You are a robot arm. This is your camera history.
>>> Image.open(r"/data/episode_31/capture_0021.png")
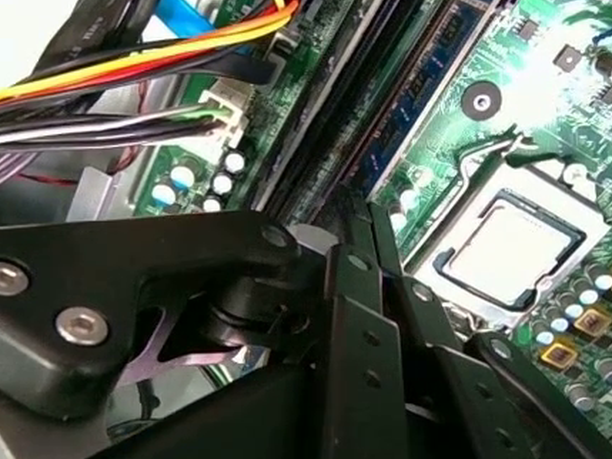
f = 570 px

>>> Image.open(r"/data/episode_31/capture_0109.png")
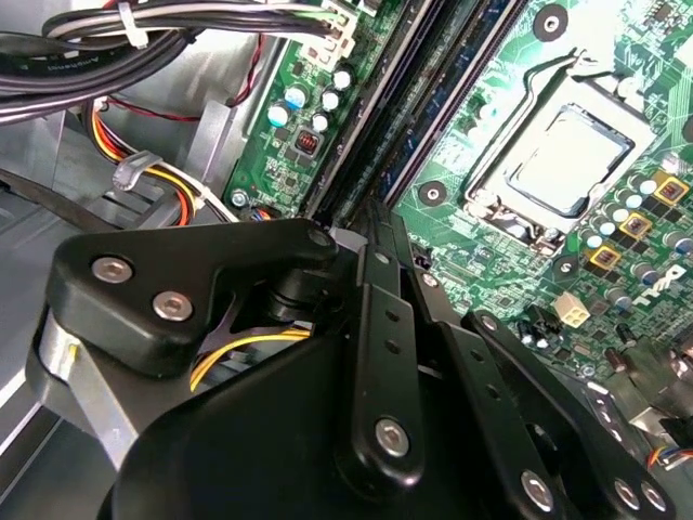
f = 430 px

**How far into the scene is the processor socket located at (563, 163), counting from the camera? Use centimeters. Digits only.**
17.2

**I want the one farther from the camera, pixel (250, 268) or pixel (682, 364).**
pixel (682, 364)

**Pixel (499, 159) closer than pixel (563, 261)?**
yes

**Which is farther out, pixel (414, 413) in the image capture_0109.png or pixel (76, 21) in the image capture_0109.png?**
pixel (76, 21) in the image capture_0109.png

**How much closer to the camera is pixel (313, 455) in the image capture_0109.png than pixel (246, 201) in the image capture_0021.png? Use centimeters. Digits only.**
12.0

